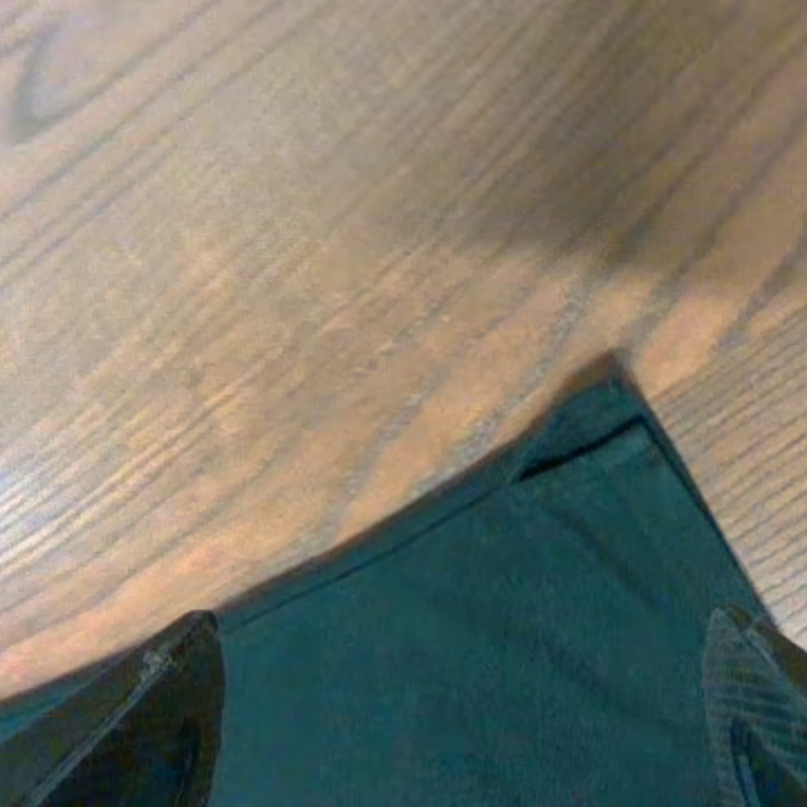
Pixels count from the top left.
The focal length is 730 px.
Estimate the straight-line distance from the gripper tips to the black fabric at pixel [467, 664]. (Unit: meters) 0.156 m.
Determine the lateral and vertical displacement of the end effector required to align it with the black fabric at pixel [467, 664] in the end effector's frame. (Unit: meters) 0.003 m right and 0.109 m down.
